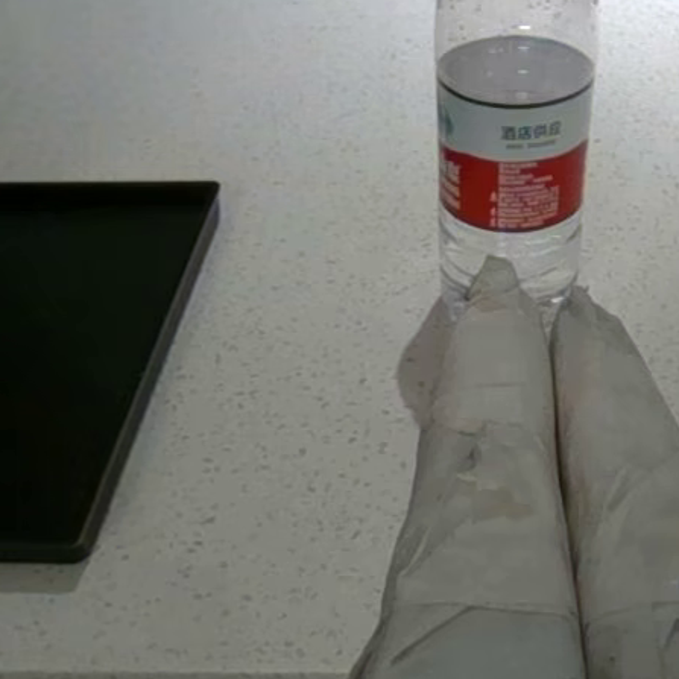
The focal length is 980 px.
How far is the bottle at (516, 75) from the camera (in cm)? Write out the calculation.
True span ~ 5.9 cm
Opposite edges: (438, 75), (593, 75)
Span in the image = 593 - 438 = 155 px
Distance = focal length * true span / span in the image = 980 * 5.9 / 155 = 37.3 cm
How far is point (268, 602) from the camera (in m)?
0.34
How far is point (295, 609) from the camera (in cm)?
34.0
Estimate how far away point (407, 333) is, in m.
0.44
